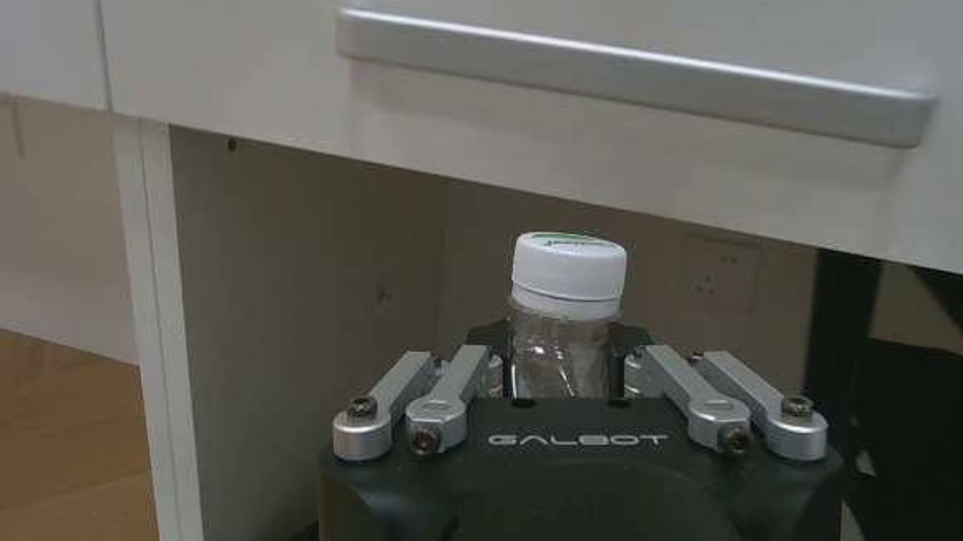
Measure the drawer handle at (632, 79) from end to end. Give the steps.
Physical size ≈ 22.2 cm
Endpoints: (336, 38), (928, 120)
Apparent size = √((928 − 336)² + (120 − 38)²) = 598 px
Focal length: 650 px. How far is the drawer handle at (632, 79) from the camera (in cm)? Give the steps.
Distance = focal length × physical size / apparent size = 650 × 22.2 / 598 = 24.1 cm
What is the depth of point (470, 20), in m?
0.262
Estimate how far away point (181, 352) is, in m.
0.385
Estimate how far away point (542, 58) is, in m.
0.250
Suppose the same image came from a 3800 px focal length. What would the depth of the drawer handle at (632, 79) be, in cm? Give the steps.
Distance = focal length × physical size / apparent size = 3800 × 22.2 / 598 = 141.1 cm
